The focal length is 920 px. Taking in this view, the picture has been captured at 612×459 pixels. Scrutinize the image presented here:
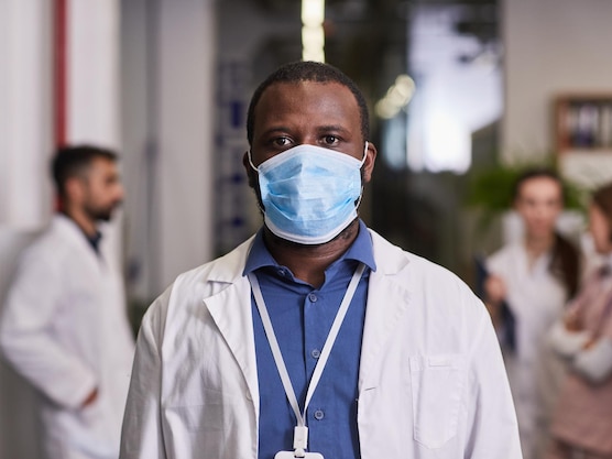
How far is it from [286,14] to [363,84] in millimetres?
992

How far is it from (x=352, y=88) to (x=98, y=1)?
3659mm

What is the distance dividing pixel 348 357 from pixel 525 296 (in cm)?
255

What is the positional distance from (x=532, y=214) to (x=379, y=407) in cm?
270

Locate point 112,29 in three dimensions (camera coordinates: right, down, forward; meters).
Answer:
(-1.07, -1.11, 5.10)

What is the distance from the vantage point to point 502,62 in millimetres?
7444

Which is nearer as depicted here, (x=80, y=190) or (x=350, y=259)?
(x=350, y=259)

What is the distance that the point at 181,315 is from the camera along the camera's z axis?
1590 mm

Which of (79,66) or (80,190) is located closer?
(80,190)

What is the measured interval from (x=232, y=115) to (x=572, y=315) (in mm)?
4681

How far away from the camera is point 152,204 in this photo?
759 centimetres

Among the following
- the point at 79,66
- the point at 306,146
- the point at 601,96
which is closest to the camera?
the point at 306,146

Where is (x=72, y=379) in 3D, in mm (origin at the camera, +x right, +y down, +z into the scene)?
(-824, 527, 3251)

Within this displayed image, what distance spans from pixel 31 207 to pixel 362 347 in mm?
3077

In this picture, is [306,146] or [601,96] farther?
[601,96]

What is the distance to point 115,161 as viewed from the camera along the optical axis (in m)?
3.90

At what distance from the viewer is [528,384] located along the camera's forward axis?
153 inches

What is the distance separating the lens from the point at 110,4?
5074 millimetres

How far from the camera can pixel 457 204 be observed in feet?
28.5

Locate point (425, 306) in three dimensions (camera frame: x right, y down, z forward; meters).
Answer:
(0.21, 0.13, 1.58)

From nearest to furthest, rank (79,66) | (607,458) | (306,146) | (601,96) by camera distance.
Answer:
(306,146) < (607,458) < (79,66) < (601,96)

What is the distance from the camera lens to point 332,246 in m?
1.62

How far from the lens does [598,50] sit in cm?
723
